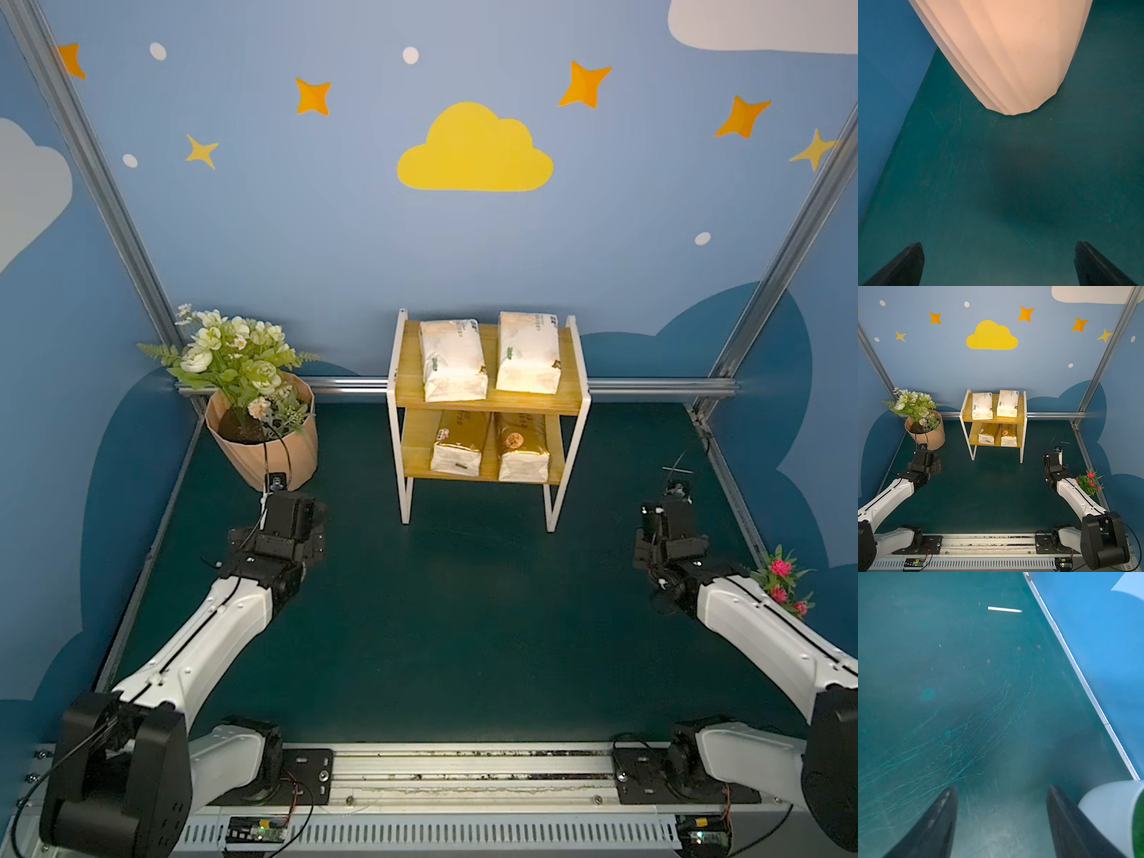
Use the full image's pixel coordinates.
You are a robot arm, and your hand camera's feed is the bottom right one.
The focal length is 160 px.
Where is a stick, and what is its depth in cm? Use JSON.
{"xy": [1004, 609], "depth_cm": 29.2}
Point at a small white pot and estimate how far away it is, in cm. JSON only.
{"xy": [1109, 809], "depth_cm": 14.5}
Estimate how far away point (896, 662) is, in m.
0.209
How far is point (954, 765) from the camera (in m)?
0.184
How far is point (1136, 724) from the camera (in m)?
0.279
